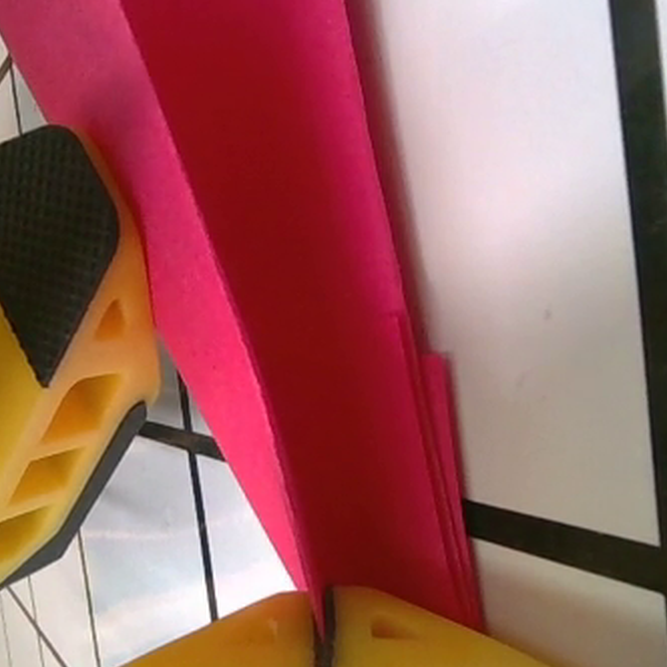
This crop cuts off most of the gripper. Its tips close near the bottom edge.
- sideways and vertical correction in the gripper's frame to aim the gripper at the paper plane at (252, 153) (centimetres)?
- left by 0.8 cm, up by 5.3 cm
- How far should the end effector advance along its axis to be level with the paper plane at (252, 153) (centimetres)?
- 1.4 cm
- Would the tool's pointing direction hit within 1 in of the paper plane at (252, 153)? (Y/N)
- N
